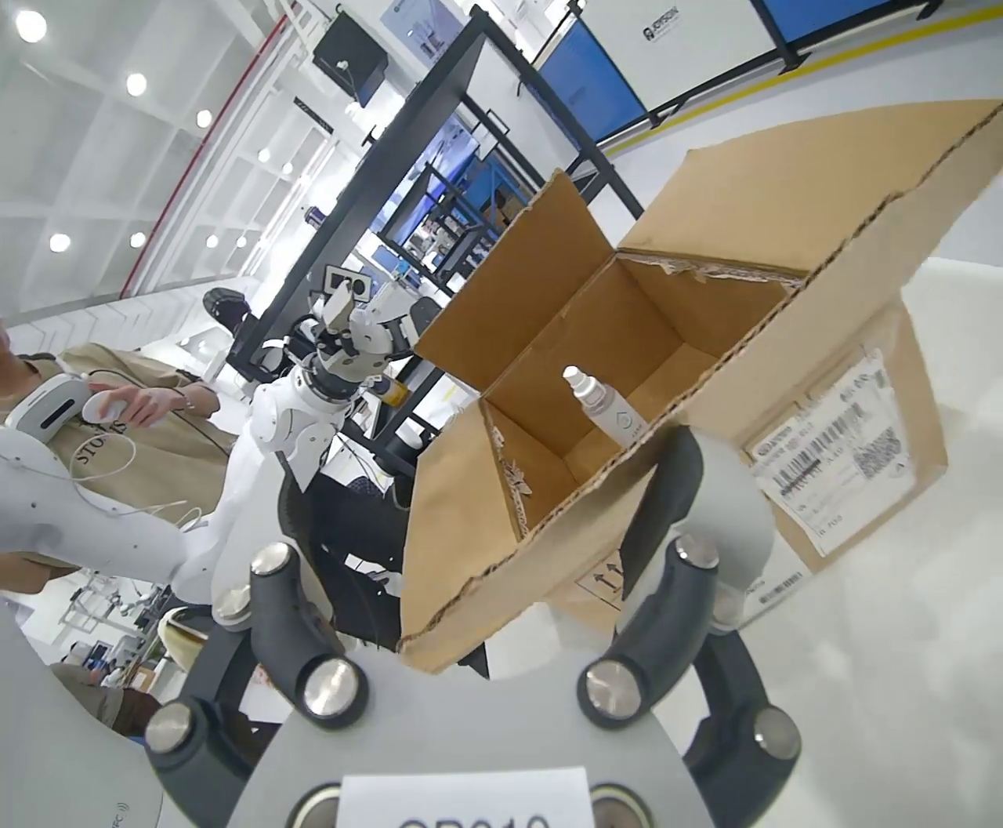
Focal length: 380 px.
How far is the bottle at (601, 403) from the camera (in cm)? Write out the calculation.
True size ≈ 3.9 cm
Edges: (588, 417), (615, 390)
Size in the image = √((615 - 588)² + (417 - 390)²) = 38 px
Depth = focal length · true size / size in the image = 380 · 3.9 / 38 = 39.0 cm
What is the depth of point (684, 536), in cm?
7.4
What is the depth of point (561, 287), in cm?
39.7
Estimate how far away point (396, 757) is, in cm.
5.1
